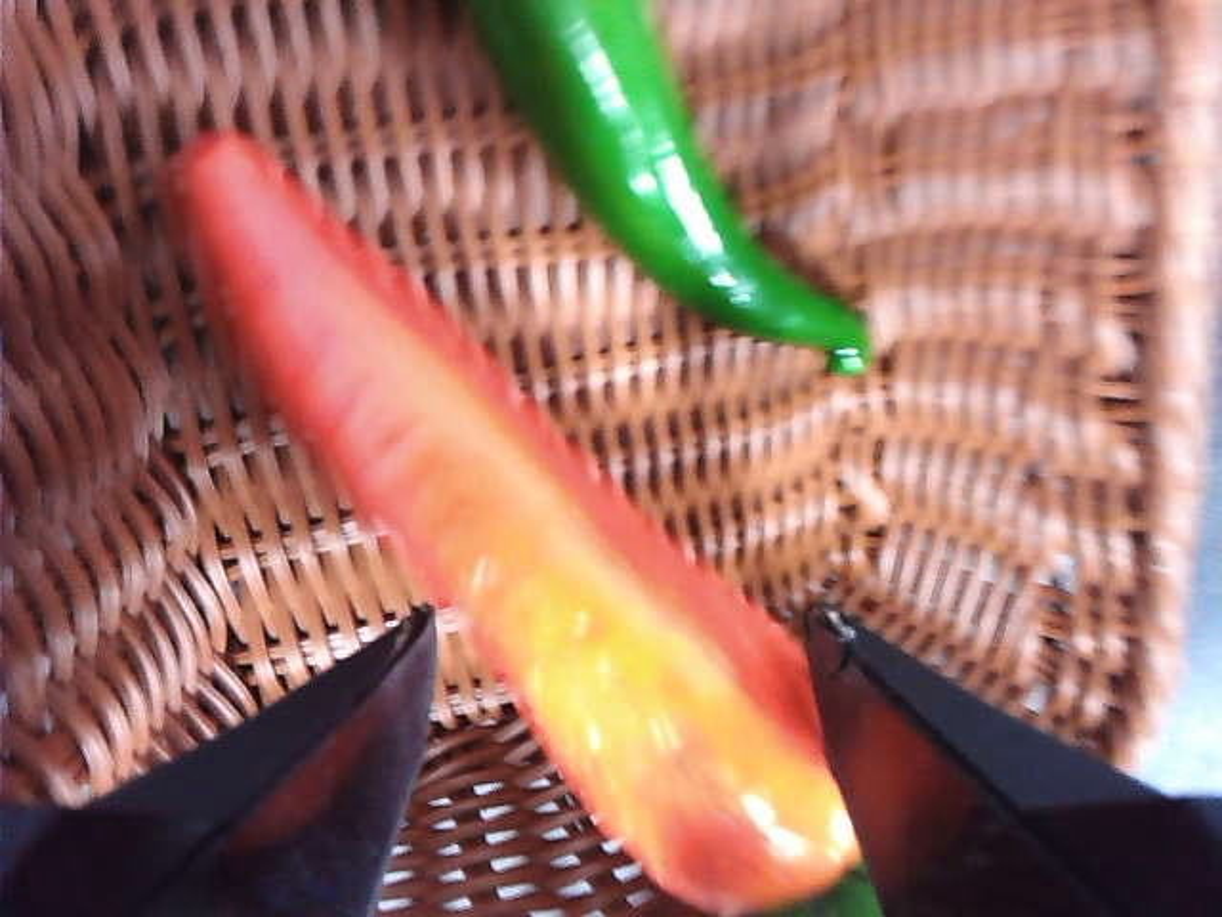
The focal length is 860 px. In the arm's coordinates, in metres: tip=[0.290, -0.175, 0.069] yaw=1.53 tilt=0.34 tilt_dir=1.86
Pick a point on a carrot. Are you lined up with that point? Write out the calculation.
Carrot: at (516, 574)
Where the gripper would land: (632, 668)
Error right in the picture ≈ -0.016 m
Error up in the picture ≈ 0.015 m
Picture right, in the arm's axes = (cos(yaw), sin(yaw)) = (cos(1.53), sin(1.53)) = (0.041, 0.999)
Picture up, in the arm's axes = (-sin(yaw), cos(yaw)) = (-0.999, 0.041)
Move = error right × picture right + error up × picture up = -0.016 × (0.041, 0.999) + 0.015 × (-0.999, 0.041) = (-0.016, -0.015) m
Goal = tip + move = (0.290, -0.175) + (-0.016, -0.015) = (0.274, -0.190) m
Length of the move = √((-0.016)² + (-0.015)²) = 0.022 m
Lined up (within 0.02 m)? 0.022 ≥ 0.02, so no
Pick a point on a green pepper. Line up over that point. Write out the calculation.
Green pepper: at (650, 172)
Where the gripper would land: (632, 668)
Error right in the picture ≈ 0.014 m
Error up in the picture ≈ 0.070 m
Picture right, in the arm's axes = (cos(yaw), sin(yaw)) = (cos(1.53), sin(1.53)) = (0.041, 0.999)
Picture up, in the arm's axes = (-sin(yaw), cos(yaw)) = (-0.999, 0.041)
Move = error right × picture right + error up × picture up = 0.014 × (0.041, 0.999) + 0.070 × (-0.999, 0.041) = (-0.069, 0.017) m
Goal = tip + move = (0.290, -0.175) + (-0.069, 0.017) = (0.221, -0.158) m
Length of the move = √((-0.069)² + 0.017²) = 0.071 m
Lined up before the move (within 0.02 m)? 0.071 ≥ 0.02, so no
